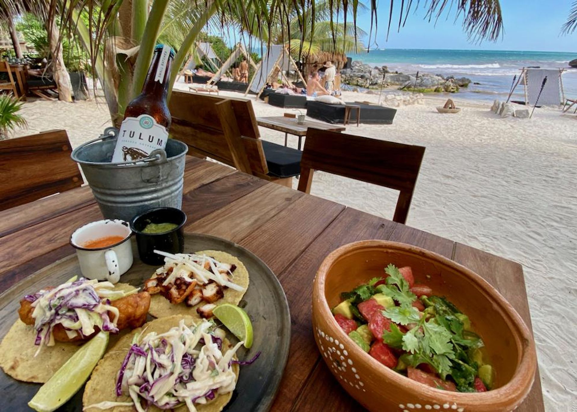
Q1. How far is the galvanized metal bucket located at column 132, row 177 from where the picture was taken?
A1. 398 millimetres

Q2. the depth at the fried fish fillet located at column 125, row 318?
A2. 307 millimetres

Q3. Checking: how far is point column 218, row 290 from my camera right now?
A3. 353 millimetres

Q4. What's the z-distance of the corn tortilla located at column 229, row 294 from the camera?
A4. 357 millimetres

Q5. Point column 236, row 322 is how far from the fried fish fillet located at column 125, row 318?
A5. 97 millimetres

